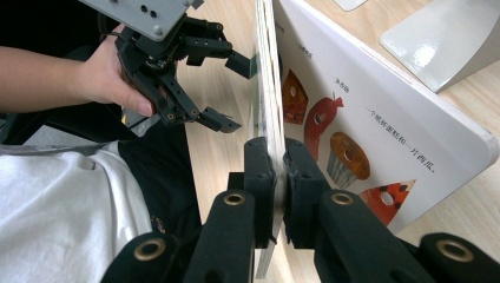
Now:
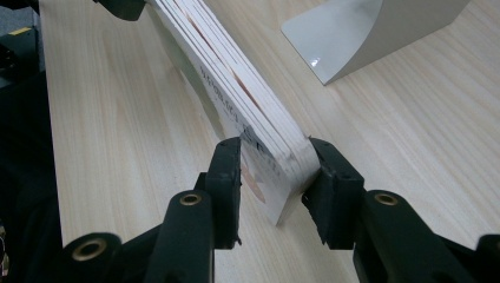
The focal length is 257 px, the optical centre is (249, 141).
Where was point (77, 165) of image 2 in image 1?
[210, 182]
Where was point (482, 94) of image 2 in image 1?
out of view
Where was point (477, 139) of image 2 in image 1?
out of view
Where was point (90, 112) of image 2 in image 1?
[216, 138]
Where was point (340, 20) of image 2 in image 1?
[451, 18]
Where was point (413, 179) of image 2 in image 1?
out of view
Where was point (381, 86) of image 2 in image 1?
out of view
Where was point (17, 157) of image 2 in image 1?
[168, 175]
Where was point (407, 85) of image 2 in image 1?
out of view
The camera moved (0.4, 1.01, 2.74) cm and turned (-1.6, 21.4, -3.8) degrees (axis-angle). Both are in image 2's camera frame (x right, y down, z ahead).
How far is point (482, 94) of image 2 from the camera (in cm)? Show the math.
Same point in image 1: out of view, so can't triangulate
Depth ≈ 20.7 cm
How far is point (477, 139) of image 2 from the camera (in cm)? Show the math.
Same point in image 1: out of view, so can't triangulate
Depth ≈ 19.4 cm
